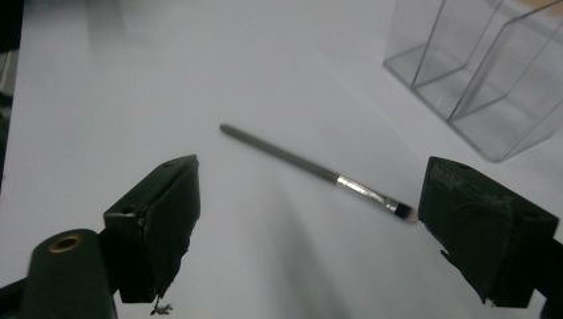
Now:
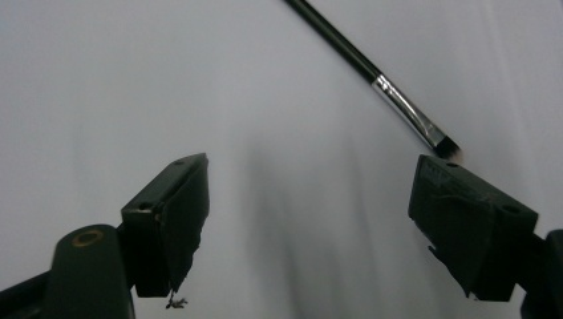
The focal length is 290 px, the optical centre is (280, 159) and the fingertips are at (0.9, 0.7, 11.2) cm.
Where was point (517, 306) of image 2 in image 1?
[536, 313]
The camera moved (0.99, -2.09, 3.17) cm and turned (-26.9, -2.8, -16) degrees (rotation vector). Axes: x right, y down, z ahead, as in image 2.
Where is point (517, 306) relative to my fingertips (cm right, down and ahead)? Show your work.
Match in image 1: (536, 313)
Lens distortion: small
Without the rotation = (536, 313) rotated by (26.9, 2.8, 16) degrees = (488, 224)
Shift in y = 224 - 306 = -82 px
Pixels from centre = 224 - 159 = 65 px
Depth = (focal length * move down - pixels from centre * move ahead) / shift = (290 * (-2.09) - 65 * 3.17) / (-82) = (-606.1 - 206.05) / (-82) = -812.15 / (-82) = 9.9 cm
Right of the camera = (x - centre x) * depth / focal length = (517 - 280) * 9.9 / 290 = 8.1 cm
Down from the camera = (y - centre y) * depth / focal length = (306 - 159) * 9.9 / 290 = 5.0 cm
Offset = (right, down, depth) - fingertips = (8.1, 5.0, 9.9) - (0.9, 0.7, 11.2) = (7.2, 4.3, -1.3) cm
Is that point where the fingertips would close? no
